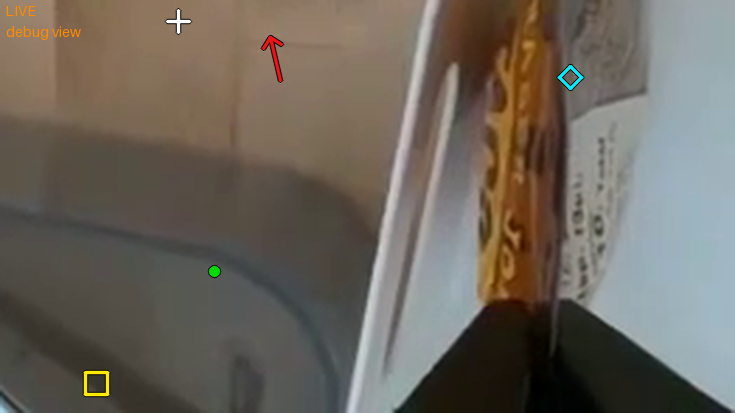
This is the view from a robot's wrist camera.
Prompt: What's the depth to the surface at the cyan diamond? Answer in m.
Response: ~0.111 m

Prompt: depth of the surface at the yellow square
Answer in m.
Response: ~0.246 m

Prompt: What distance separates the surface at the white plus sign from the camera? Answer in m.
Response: ~0.220 m

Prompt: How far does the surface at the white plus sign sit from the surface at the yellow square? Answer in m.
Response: ~0.097 m

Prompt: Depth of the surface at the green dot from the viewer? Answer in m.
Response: ~0.232 m

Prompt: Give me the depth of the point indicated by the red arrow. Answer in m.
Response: ~0.216 m

